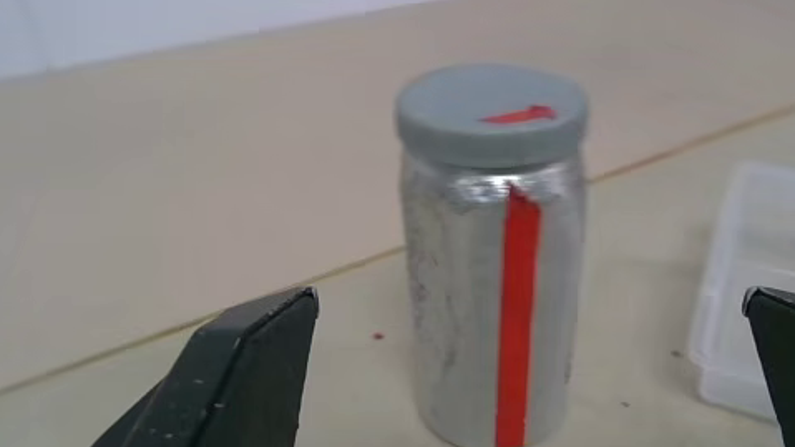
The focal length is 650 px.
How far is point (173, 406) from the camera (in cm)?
6.6
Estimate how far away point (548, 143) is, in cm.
15.8
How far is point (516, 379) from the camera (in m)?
0.19
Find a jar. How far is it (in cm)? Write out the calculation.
Position in the image: (495, 279)
Endpoints: (407, 259), (581, 259)
Span in the image = 581 - 407 = 174 px
Actual span ~ 4.9 cm
Distance = focal length * actual span / span in the image = 650 * 4.9 / 174 = 18.3 cm
